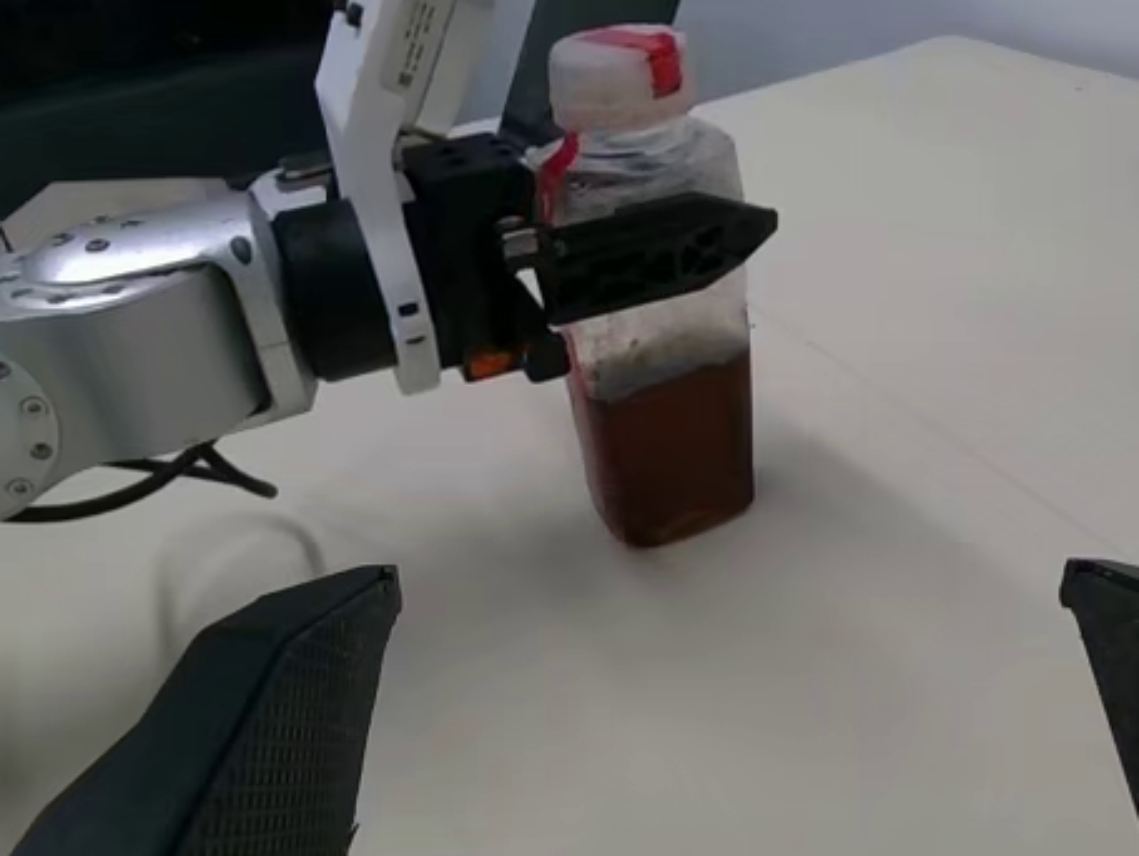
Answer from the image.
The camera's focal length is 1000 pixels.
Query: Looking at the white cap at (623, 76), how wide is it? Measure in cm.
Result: 3.6 cm
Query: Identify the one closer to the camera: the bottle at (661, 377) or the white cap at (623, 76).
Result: The white cap, I think.
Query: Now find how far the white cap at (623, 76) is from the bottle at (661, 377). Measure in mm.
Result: Around 86 mm, point to point.
